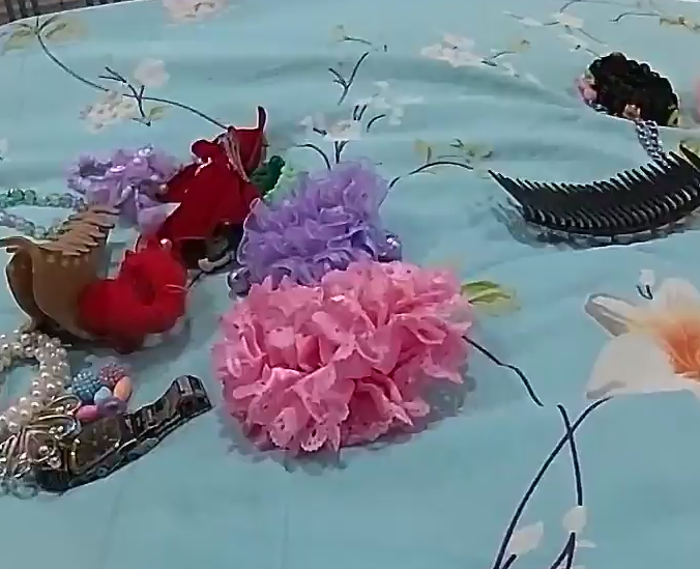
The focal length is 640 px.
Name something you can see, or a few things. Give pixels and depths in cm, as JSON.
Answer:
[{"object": "large white-and-orange printed flower", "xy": [694, 347], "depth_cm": 23.4}, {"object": "black comb", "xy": [607, 198], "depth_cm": 31.6}]

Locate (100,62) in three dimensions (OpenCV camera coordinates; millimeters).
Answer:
(-185, -185, 462)

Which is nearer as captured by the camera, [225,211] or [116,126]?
[225,211]

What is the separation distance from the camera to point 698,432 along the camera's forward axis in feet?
0.618

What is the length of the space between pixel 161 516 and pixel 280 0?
459mm

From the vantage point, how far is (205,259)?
0.315 metres

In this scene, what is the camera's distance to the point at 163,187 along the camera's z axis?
38.4cm

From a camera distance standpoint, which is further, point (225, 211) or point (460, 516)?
point (225, 211)

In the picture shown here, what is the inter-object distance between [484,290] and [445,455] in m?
0.094

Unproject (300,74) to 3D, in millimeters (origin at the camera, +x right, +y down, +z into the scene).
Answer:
(-29, -149, 436)

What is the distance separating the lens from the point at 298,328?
0.212m

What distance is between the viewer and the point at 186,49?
469 mm

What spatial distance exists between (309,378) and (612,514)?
104mm

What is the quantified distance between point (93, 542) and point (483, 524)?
0.436 feet

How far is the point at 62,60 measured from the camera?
46.6cm

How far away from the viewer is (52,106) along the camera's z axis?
17.47 inches

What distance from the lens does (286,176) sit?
351 millimetres

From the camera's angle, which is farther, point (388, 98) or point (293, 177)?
point (388, 98)
